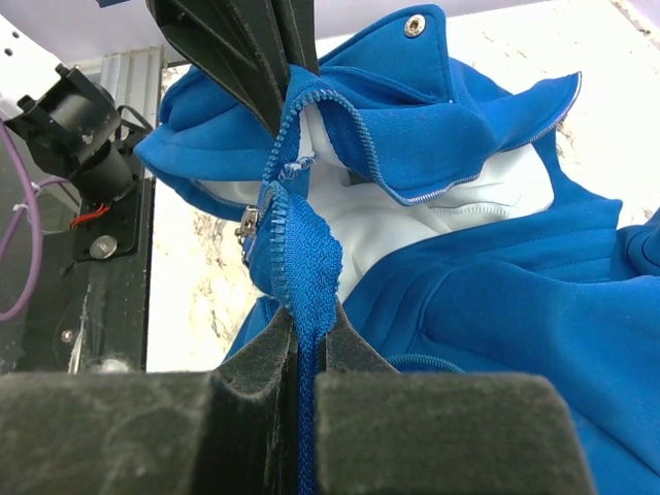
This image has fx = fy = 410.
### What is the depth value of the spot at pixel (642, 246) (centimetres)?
approx. 33.0 centimetres

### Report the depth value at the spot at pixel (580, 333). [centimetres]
approx. 22.6 centimetres

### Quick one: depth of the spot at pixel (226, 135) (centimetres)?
approx. 20.4 centimetres

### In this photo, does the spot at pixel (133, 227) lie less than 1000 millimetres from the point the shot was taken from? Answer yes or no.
yes

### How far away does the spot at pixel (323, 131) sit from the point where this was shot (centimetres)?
approx. 15.5 centimetres

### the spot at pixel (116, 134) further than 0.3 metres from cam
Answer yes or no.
yes

